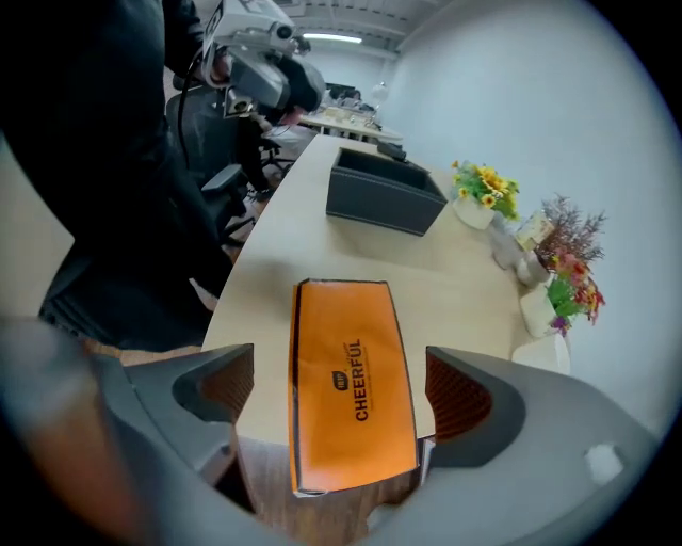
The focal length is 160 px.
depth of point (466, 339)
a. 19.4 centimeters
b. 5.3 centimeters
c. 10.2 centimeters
a

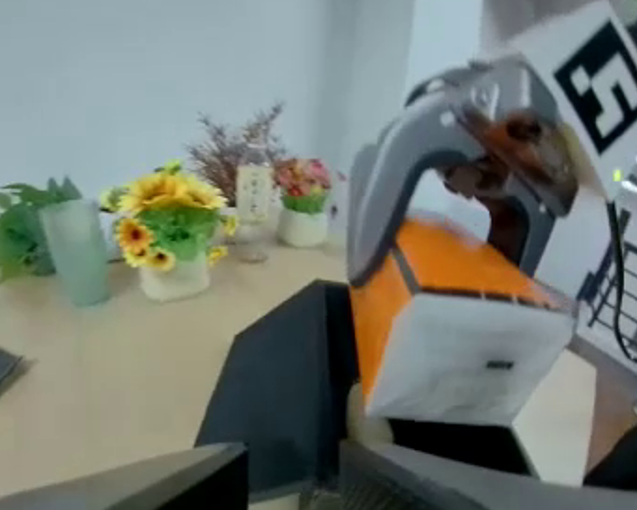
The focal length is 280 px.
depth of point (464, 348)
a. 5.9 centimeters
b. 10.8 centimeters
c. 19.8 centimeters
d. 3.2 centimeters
b

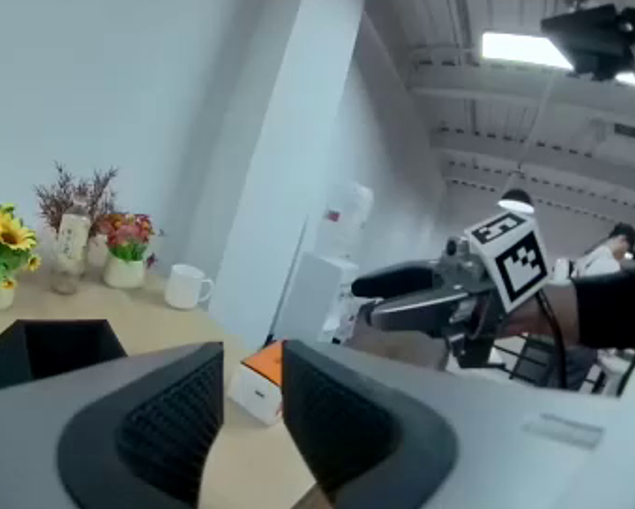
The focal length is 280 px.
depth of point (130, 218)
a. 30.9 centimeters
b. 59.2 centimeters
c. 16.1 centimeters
b

